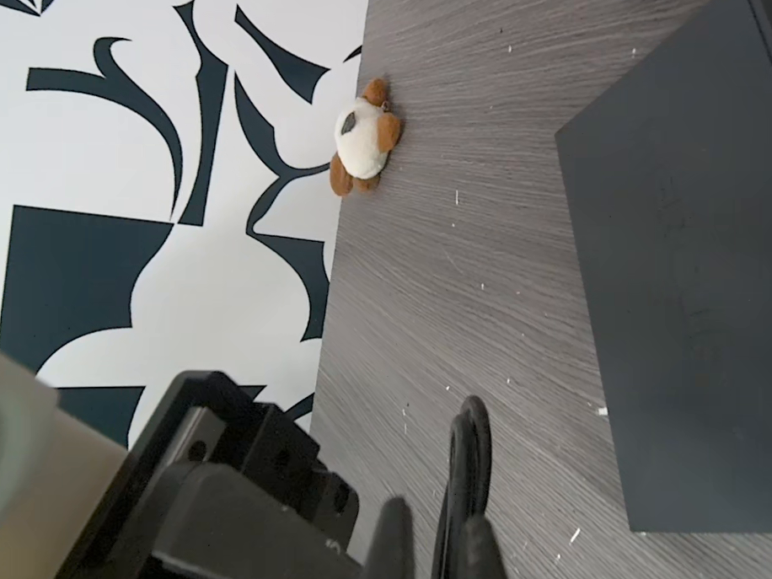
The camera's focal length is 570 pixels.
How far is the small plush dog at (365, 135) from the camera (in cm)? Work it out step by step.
True size ≈ 10.3 cm
Opposite edges: (337, 193), (388, 89)
Apparent size = √((388 - 337)² + (193 - 89)²) = 116 px
Distance = focal length · true size / apparent size = 570 · 10.3 / 116 = 50.6 cm
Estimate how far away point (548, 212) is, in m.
0.305
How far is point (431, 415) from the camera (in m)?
0.392
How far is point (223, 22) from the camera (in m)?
0.599
